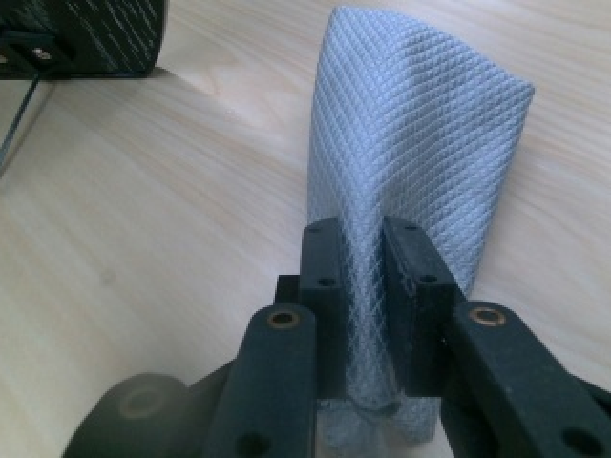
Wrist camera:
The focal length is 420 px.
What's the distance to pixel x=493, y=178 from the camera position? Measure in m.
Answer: 0.118 metres
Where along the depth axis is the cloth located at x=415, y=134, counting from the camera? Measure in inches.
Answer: 4.2 inches
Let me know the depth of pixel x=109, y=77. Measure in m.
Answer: 0.202 metres
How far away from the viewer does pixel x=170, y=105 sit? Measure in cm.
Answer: 18.9 centimetres
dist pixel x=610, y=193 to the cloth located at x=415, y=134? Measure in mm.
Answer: 85 millimetres
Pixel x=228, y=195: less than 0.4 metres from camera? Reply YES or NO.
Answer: YES
